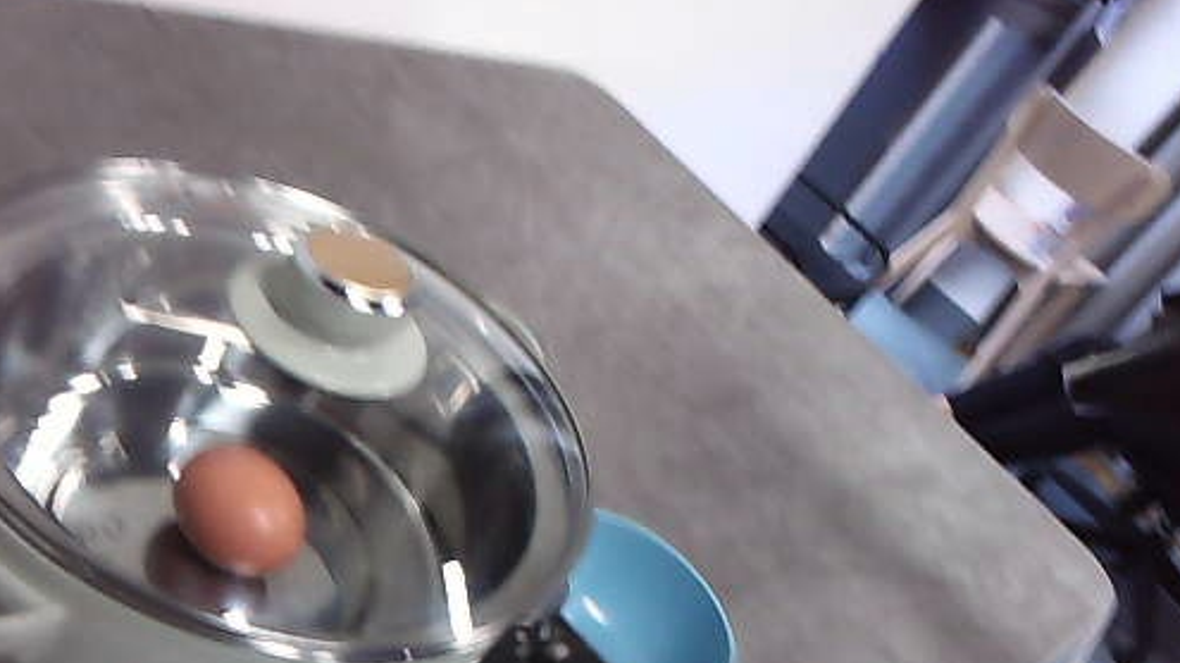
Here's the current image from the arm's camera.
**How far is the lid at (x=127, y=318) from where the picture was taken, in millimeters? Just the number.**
438

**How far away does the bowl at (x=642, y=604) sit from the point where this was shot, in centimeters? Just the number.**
56.1

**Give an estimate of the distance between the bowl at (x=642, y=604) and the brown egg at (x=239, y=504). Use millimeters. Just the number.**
237

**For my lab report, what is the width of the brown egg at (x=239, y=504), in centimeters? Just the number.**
4.4

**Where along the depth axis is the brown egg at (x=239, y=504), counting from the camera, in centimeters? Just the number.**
40.3

